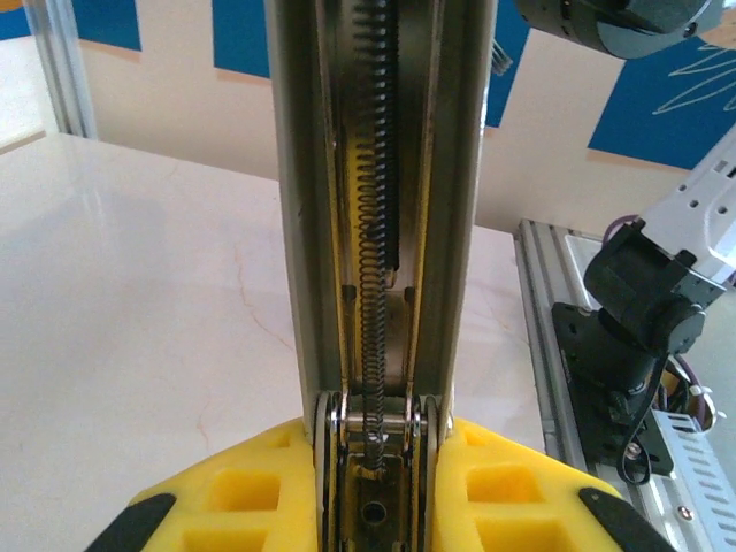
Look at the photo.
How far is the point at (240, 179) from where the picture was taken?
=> In this image, the depth of the point at (240, 179) is roughly 64.8 centimeters.
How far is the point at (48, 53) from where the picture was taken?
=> In this image, the depth of the point at (48, 53) is roughly 65.0 centimeters.
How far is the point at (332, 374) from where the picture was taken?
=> In this image, the depth of the point at (332, 374) is roughly 8.0 centimeters.
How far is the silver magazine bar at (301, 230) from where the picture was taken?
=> In this image, the depth of the silver magazine bar at (301, 230) is roughly 6.7 centimeters.
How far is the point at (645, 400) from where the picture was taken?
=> In this image, the depth of the point at (645, 400) is roughly 37.9 centimeters.
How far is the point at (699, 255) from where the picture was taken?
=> In this image, the depth of the point at (699, 255) is roughly 31.9 centimeters.
